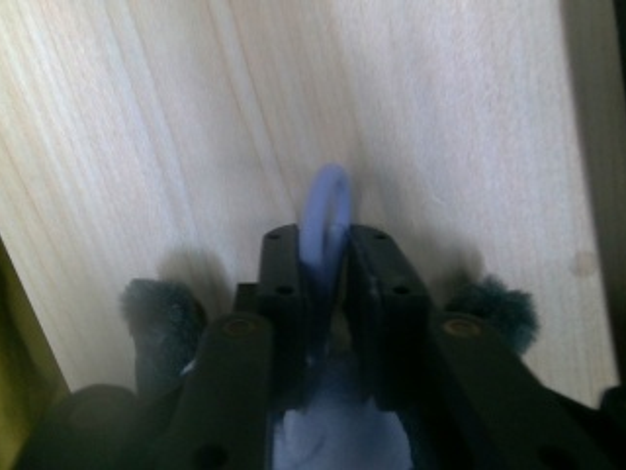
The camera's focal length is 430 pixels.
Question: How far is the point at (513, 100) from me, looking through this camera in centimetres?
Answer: 9.5 centimeters

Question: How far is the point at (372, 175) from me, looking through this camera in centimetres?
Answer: 10.3 centimeters

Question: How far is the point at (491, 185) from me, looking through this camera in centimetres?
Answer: 10.1 centimeters

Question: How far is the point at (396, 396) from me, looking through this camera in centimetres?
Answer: 7.5 centimeters

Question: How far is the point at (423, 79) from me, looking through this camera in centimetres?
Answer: 9.6 centimeters

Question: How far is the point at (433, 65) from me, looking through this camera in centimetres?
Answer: 9.5 centimeters

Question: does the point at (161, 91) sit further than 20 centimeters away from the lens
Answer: no

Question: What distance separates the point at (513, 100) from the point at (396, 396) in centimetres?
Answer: 6.7 centimeters

